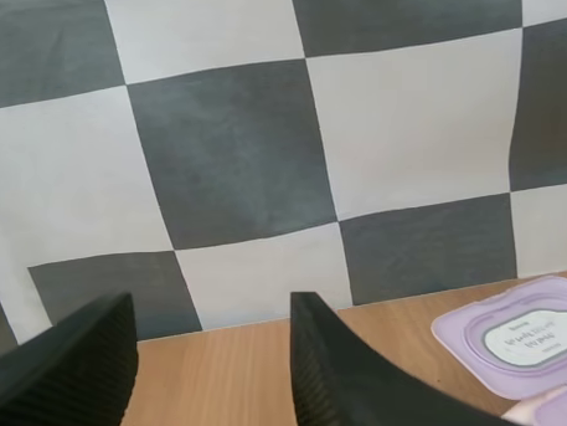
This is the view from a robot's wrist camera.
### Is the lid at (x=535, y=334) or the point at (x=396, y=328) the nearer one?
Going with the lid at (x=535, y=334).

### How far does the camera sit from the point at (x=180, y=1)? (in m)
Somewhere near 0.364 m.

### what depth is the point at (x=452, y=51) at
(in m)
The camera is 0.353 m from the point at (x=452, y=51).

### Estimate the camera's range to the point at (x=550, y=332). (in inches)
It's about 11.4 in away.

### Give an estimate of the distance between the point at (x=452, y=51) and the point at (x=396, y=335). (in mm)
That's roughly 237 mm.

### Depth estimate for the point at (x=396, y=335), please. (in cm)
The depth is 42.4 cm.

